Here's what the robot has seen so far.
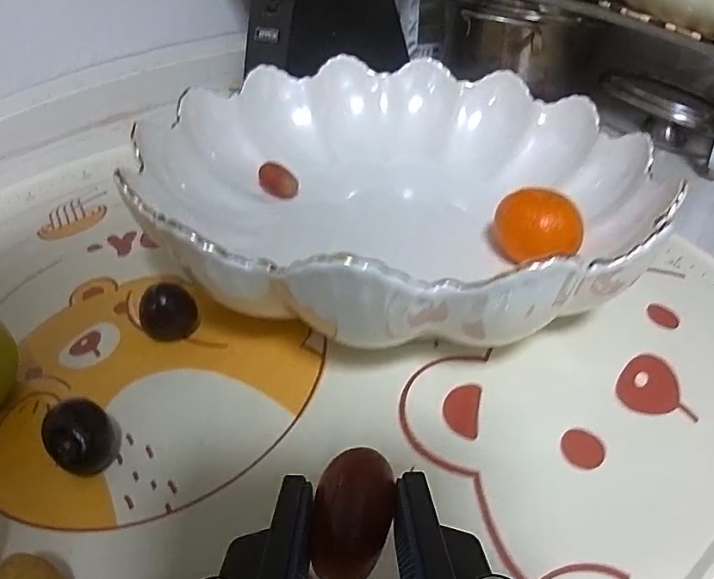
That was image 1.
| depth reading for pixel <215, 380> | 0.22 m |
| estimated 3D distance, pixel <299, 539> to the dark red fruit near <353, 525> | 0.02 m |
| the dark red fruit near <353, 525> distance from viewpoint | 0.11 m |
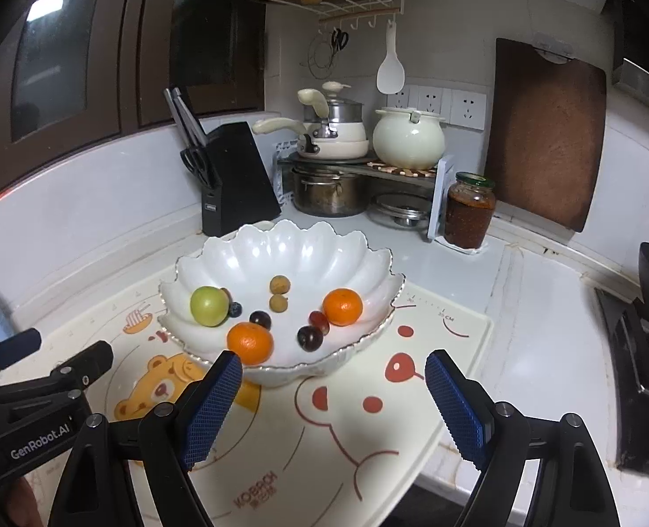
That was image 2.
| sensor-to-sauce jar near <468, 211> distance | 0.47 m |
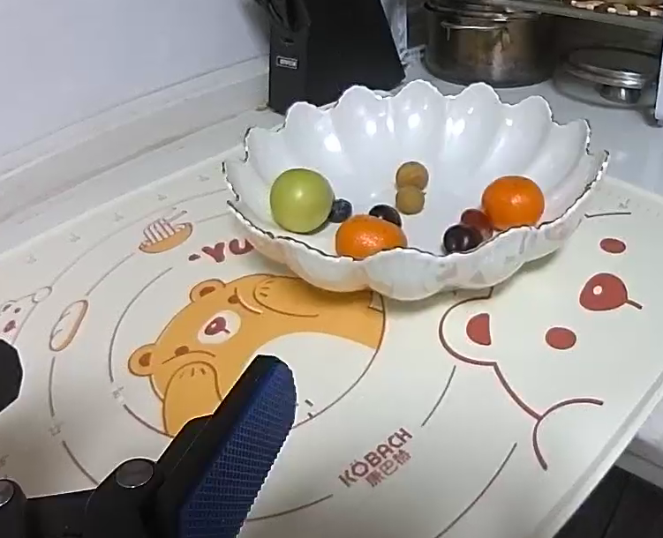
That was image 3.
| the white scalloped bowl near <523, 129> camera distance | 0.45 m |
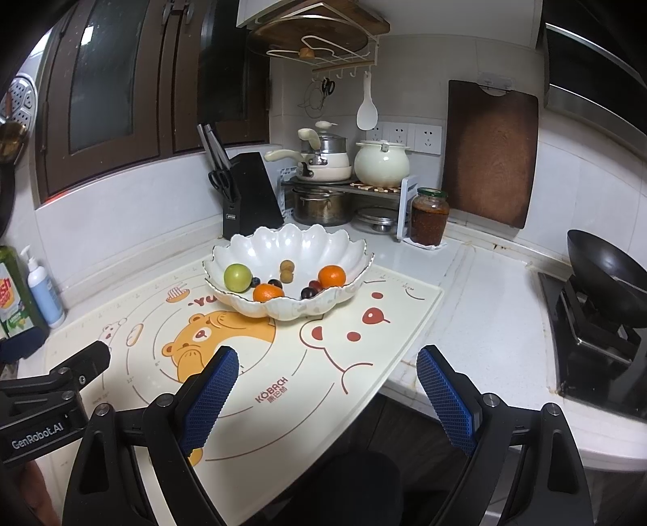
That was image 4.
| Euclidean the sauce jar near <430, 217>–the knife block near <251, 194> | 0.46 m |
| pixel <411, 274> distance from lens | 0.50 m |
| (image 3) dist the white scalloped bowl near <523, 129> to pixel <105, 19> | 0.48 m |
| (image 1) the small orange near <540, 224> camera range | 0.25 m |
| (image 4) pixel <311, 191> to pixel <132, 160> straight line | 0.53 m |
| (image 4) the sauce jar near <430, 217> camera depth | 0.58 m |
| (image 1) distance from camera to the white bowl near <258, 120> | 0.34 m |
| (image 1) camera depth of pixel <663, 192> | 0.23 m |
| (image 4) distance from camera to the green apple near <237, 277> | 0.39 m |
